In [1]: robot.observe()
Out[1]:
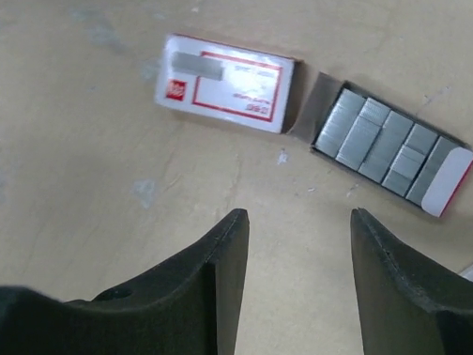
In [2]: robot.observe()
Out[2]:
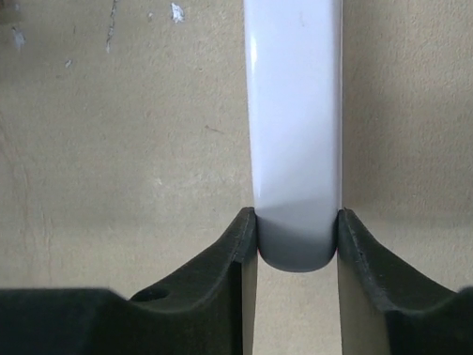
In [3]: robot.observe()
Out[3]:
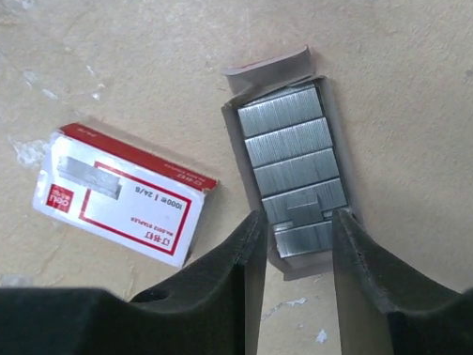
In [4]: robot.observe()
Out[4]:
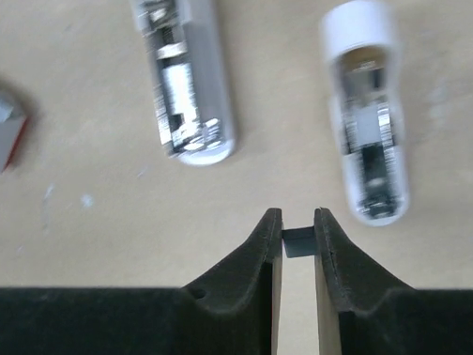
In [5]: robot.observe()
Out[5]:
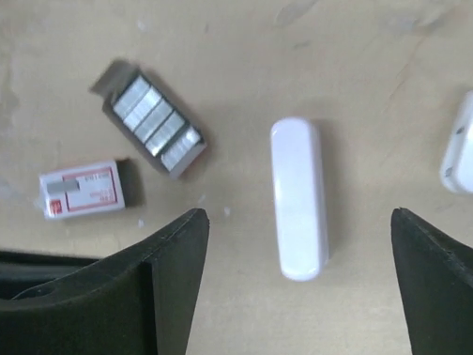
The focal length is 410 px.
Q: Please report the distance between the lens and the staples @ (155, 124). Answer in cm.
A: about 31.8 centimeters
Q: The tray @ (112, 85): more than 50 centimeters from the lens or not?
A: no
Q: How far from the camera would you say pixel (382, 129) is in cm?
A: about 27.3 centimeters
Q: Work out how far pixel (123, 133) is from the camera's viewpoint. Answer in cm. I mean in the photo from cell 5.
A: about 33.4 centimeters
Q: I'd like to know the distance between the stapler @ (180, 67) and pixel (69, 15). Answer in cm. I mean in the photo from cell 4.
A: about 7.4 centimeters
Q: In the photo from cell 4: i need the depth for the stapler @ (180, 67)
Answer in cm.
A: about 17.4 centimeters
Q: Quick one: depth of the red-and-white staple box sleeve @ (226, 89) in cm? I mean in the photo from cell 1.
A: about 20.5 centimeters
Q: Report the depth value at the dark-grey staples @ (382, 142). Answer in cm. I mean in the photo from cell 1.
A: about 19.3 centimeters
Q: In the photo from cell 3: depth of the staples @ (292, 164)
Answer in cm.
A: about 16.8 centimeters
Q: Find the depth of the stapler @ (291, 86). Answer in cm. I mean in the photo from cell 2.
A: about 12.0 centimeters
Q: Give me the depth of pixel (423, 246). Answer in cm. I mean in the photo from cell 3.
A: about 17.2 centimeters
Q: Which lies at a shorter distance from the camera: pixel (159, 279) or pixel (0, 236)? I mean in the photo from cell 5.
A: pixel (159, 279)
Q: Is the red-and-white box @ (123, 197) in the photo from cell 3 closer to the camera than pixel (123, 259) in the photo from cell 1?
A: yes
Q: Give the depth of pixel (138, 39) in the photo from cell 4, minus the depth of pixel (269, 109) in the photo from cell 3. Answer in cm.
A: 3.9 centimeters
